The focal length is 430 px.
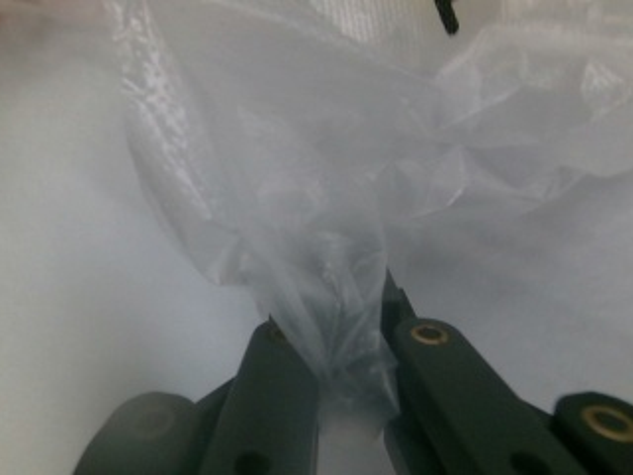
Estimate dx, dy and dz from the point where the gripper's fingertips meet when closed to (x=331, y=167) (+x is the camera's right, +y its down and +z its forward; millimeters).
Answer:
(2, -29, 25)

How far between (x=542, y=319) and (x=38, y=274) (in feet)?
0.580

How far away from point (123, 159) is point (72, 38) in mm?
99

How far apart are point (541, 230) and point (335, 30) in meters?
0.106

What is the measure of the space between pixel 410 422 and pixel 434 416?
1.2cm

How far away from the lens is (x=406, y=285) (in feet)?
0.363

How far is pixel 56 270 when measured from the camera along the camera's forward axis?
0.530ft

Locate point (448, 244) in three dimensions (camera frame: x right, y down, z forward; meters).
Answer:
(0.034, 0.002, 0.113)

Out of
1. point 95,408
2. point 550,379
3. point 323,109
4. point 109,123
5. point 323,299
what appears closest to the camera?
point 323,299

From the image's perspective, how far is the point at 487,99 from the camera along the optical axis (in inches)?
5.46

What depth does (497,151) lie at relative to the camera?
0.414 ft

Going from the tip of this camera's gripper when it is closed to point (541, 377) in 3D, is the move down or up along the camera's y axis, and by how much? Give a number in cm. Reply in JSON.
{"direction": "down", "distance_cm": 3.0}

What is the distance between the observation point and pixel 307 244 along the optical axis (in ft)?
0.326

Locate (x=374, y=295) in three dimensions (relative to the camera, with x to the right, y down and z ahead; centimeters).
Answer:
(1.1, 1.1, 8.2)

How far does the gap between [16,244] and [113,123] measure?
66mm

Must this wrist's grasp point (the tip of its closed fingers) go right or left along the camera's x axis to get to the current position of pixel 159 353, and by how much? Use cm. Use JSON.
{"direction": "left", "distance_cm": 5.4}

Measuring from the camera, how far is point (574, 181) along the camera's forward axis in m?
0.111

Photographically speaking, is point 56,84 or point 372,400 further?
point 56,84

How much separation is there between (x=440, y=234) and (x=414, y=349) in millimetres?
55

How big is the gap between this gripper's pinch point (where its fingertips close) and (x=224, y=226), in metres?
0.038

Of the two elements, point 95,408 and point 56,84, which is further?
point 56,84

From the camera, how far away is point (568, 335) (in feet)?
0.389

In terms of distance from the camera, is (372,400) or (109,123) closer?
(372,400)

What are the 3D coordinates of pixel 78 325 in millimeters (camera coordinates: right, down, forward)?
(-86, 32, 149)

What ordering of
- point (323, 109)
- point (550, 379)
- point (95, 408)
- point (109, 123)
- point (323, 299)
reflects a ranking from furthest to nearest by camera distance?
point (109, 123) > point (323, 109) > point (95, 408) > point (550, 379) > point (323, 299)

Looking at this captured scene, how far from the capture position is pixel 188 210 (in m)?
0.145

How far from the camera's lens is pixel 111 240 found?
0.531 ft
